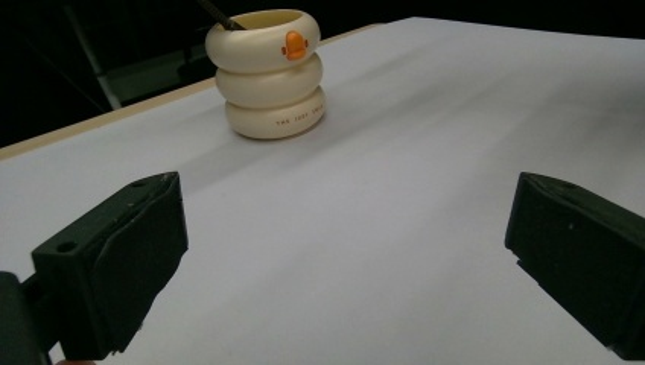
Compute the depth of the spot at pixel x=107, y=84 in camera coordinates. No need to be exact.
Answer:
146 cm or so.
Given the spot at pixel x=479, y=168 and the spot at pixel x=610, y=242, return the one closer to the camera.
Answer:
The spot at pixel x=610, y=242 is closest.
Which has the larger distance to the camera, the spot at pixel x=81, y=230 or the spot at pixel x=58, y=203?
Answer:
Probably the spot at pixel x=58, y=203.
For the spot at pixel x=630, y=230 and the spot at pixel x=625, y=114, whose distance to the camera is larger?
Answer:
Farther: the spot at pixel x=625, y=114
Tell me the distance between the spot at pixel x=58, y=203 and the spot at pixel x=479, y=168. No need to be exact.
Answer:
Close to 34 cm.
